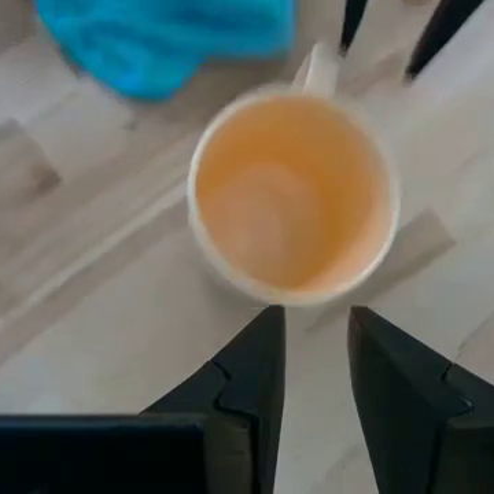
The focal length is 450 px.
Left/right offset of the mug @ (294, 190) with respect to the end effector? Roughly is fine. 4 millimeters to the left
does the teal cloth @ (140, 41) fall within 500 millimeters of gripper tips Yes
how far do I still have to push forward to be even with the mug @ (294, 190)
Roughly is fine. 171 millimeters
